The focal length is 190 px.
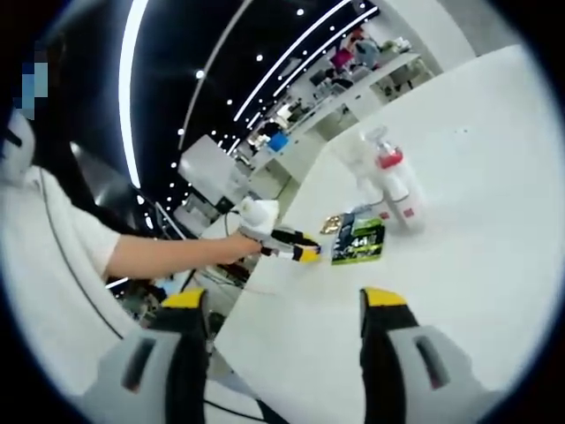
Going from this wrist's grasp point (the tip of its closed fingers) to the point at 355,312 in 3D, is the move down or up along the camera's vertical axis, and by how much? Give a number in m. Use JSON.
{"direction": "down", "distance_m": 0.103}

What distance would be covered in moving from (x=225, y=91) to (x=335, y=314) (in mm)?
4679

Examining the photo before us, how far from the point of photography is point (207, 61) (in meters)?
2.099

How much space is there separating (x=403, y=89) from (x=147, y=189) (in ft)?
19.635

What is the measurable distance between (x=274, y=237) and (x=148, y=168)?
442.1 cm

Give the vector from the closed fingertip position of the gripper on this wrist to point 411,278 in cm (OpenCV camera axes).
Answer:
(16.9, 4.2, 7.4)

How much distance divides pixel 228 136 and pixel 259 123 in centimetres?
95.1

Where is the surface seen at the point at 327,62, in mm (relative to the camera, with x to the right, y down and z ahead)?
(1236, -4203, 3921)

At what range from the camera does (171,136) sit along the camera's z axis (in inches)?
129.90

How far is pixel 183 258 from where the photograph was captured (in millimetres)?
315

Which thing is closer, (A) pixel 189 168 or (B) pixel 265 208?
(B) pixel 265 208

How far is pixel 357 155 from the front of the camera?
0.831ft

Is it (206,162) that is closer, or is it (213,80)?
(213,80)

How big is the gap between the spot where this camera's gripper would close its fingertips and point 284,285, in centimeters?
33.2

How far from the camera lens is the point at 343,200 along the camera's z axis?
49.8 centimetres

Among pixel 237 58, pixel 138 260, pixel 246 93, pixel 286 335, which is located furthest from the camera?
pixel 246 93

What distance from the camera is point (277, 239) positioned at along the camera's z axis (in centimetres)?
41.3

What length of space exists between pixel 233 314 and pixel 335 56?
17.231 ft

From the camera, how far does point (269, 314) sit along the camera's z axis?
39.0cm

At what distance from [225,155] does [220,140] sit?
822mm

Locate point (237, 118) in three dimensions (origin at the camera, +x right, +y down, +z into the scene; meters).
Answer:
(-1.297, -2.582, 4.692)

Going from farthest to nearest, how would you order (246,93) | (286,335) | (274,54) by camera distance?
1. (246,93)
2. (274,54)
3. (286,335)

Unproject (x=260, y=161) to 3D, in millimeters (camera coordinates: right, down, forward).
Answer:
(-448, -956, 3537)

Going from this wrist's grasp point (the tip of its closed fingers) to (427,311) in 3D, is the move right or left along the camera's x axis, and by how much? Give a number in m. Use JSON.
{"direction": "right", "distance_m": 0.166}

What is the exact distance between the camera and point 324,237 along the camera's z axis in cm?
45.4

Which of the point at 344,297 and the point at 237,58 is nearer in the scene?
the point at 344,297

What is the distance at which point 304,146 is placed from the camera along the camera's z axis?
2696 millimetres
